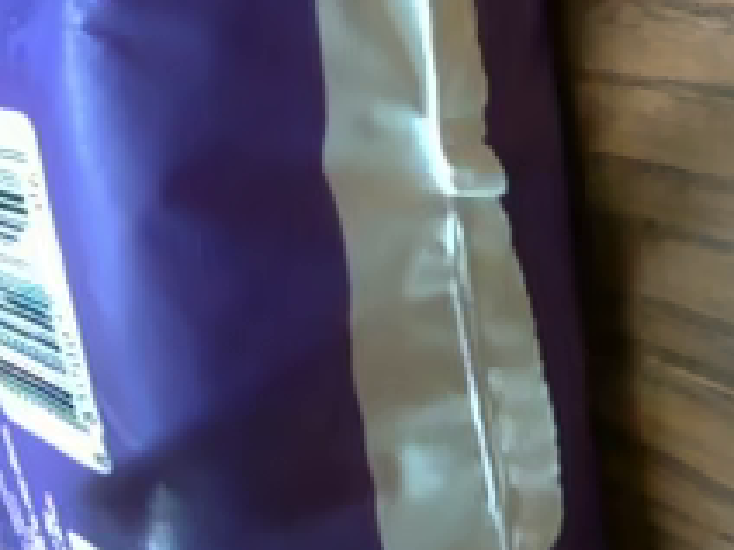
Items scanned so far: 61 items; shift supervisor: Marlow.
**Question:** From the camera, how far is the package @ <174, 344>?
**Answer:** 3.6 in

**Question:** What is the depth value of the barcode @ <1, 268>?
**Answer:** 3.9 in

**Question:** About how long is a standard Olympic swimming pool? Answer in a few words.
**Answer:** 50 metres

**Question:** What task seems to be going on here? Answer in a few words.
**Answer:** Unclear; perhaps inspecting a purple package

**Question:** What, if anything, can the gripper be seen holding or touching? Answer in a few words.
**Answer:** Nothing; no gripper is visible

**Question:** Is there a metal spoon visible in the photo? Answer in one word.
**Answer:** No

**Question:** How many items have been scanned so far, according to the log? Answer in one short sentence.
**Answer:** So far, 61 items have been scanned.

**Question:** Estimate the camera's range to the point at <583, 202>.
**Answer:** 4.8 in

